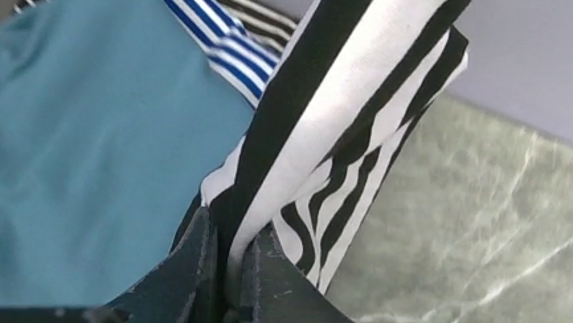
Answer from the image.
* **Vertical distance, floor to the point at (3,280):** 3.2 in.
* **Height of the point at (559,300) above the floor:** 0.0 in.
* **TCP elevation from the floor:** 7.9 in.
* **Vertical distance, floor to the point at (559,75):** 2.7 in.
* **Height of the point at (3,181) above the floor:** 3.4 in.
